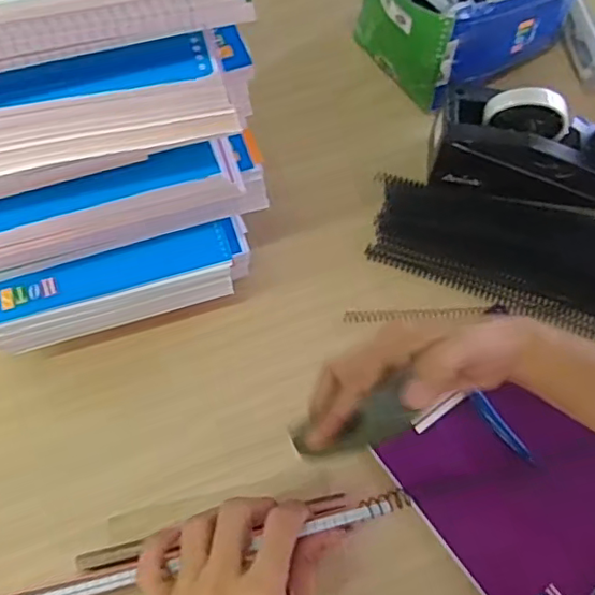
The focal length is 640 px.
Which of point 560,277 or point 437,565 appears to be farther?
point 560,277

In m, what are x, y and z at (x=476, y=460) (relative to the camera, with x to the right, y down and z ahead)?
(0.169, 0.153, 0.594)

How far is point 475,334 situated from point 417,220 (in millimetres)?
354

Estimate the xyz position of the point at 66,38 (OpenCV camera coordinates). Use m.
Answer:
(-0.116, -0.130, 0.324)

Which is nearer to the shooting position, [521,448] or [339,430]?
[339,430]

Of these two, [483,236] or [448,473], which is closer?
[448,473]

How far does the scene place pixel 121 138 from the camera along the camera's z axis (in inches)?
15.63

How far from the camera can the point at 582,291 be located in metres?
0.677

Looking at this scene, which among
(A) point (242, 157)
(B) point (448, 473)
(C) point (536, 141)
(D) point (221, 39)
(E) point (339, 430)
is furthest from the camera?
(C) point (536, 141)

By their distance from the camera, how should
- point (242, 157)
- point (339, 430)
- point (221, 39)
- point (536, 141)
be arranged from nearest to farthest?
1. point (339, 430)
2. point (221, 39)
3. point (242, 157)
4. point (536, 141)

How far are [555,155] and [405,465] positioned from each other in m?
0.355

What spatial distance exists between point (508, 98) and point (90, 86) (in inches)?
18.20

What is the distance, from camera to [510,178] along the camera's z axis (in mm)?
681

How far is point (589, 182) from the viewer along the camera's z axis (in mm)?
680

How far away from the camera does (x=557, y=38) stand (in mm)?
818

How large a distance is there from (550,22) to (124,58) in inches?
23.24

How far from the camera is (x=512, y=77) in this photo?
34.59 inches

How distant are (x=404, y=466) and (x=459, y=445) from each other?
5.7cm

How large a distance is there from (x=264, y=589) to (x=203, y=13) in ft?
0.979

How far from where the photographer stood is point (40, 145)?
1.262 ft

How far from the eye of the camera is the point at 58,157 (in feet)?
1.300

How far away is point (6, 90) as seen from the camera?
343 mm

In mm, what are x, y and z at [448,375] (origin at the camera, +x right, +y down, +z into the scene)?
(83, 43, 346)
